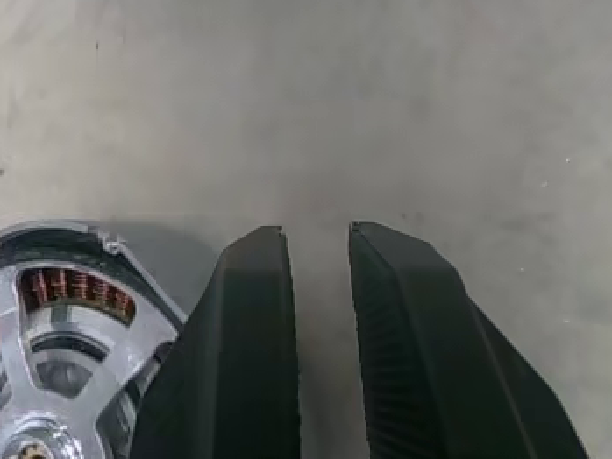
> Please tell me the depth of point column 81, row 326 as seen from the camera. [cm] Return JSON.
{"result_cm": 13.5}
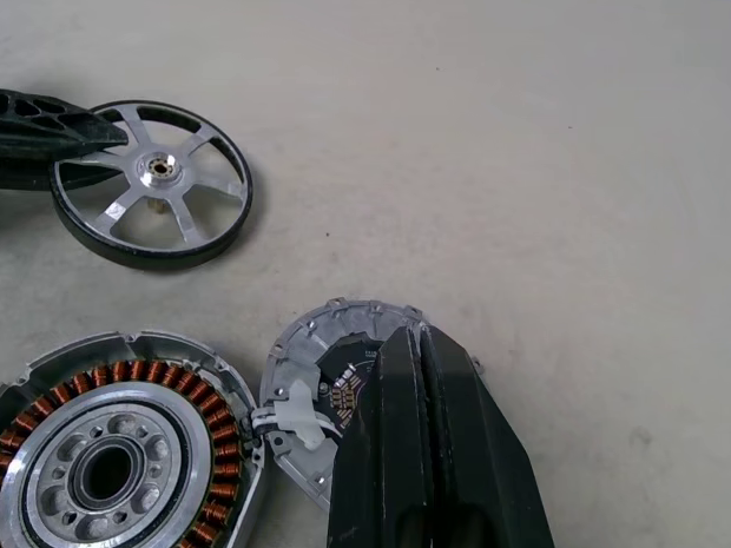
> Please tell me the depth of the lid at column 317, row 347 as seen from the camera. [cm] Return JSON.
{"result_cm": 16.5}
